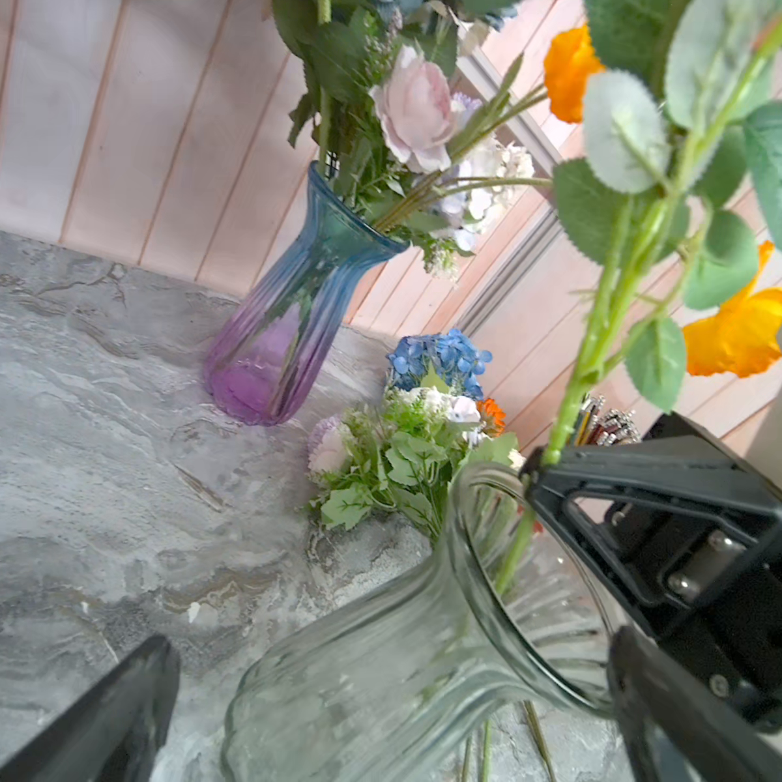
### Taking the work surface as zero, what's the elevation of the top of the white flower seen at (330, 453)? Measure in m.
0.069 m

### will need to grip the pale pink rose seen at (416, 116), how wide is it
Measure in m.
0.043 m

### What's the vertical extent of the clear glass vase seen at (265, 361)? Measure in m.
0.203 m

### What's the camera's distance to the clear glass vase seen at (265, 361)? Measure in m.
0.397 m

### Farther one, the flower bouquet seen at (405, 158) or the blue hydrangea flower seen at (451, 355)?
The blue hydrangea flower

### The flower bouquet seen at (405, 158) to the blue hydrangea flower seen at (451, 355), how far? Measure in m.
0.353 m

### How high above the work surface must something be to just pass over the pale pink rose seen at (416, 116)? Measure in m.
0.306 m

